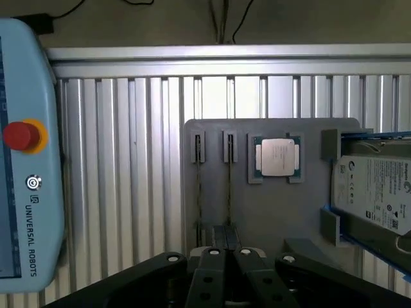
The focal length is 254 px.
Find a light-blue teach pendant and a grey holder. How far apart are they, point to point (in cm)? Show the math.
Light-blue teach pendant: at (26, 160), depth ≈ 26.6 cm
Grey holder: at (270, 212), depth ≈ 30.1 cm
Offset in the image plane ≈ 27.5 cm
Depth offset = 30.1 − 26.6 = 3.5 cm
Straight-line distance = √(offset in the image plane² + depth offset²) = √(27.5² + 3.5²) = 27.7 cm
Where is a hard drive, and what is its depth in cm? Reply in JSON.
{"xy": [375, 199], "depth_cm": 22.0}
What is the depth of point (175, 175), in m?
0.309
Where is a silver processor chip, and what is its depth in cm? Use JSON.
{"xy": [278, 157], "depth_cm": 28.6}
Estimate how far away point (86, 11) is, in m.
1.138
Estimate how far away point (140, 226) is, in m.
0.311
